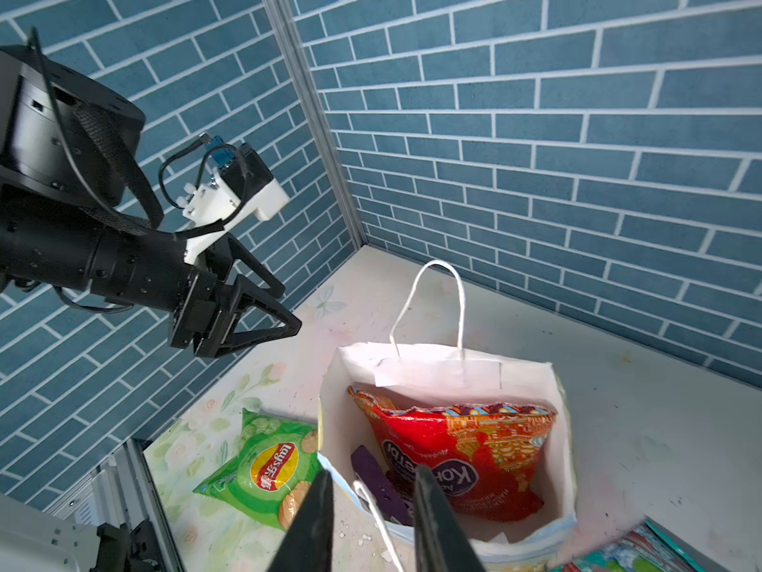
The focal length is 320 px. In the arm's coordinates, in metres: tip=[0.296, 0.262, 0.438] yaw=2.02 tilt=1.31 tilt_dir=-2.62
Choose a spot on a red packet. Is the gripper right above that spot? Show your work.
Red packet: pixel (457, 456)
Going straight down, the gripper lands: below the image
Gap right in the image: about 0.026 m
Gap up in the image: about 0.117 m
Image right, in the arm's axes = (cos(yaw), sin(yaw)) = (cos(2.02), sin(2.02)) = (-0.434, 0.901)
Image up, in the arm's axes = (-sin(yaw), cos(yaw)) = (-0.901, -0.434)
Move = gap right * image right + gap up * image up = 0.026 * (-0.434, 0.901) + 0.117 * (-0.901, -0.434) = (-0.117, -0.027) m
Goal = tip + move = (0.296, 0.262) + (-0.117, -0.027) = (0.179, 0.235) m
Distance to move = sqrt((-0.117)^2 + (-0.027)^2) = 0.120 m
Lined up (within 0.02 m)? 0.120 >= 0.02, so no
